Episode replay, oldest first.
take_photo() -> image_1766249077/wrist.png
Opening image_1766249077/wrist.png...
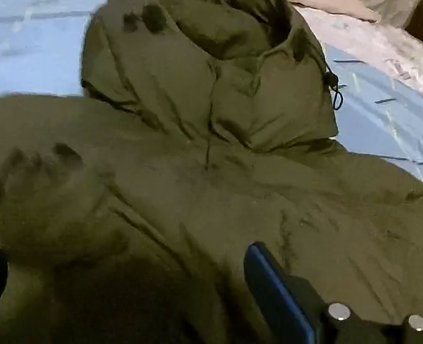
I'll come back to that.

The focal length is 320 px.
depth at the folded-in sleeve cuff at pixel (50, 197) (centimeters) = 20.5
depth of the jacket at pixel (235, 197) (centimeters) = 25.7
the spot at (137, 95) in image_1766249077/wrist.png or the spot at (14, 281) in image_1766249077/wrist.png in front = spot at (14, 281) in image_1766249077/wrist.png
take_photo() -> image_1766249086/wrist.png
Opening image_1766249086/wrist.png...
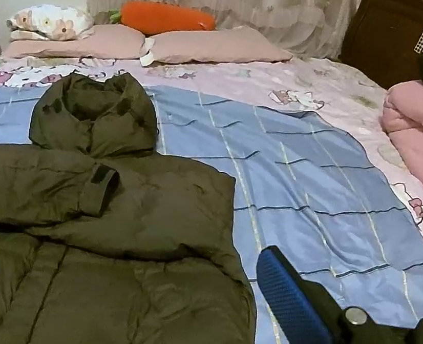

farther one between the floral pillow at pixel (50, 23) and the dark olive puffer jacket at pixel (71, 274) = floral pillow
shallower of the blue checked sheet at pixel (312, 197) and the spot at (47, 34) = blue checked sheet at pixel (312, 197)
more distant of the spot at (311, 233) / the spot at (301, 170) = spot at (301, 170)
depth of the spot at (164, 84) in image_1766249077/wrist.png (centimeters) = 27.5
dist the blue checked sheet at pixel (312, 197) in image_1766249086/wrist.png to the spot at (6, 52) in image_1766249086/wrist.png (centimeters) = 140.6
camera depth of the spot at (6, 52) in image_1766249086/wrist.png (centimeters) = 117.1
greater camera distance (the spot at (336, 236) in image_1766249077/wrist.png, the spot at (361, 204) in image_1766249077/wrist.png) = spot at (361, 204) in image_1766249077/wrist.png
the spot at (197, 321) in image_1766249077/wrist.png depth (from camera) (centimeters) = 17.9
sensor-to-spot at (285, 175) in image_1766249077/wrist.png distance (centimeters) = 28.7
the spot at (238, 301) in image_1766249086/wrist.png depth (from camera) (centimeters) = 38.7
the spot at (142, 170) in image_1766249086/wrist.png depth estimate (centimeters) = 61.9
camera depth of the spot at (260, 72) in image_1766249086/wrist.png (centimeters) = 131.4
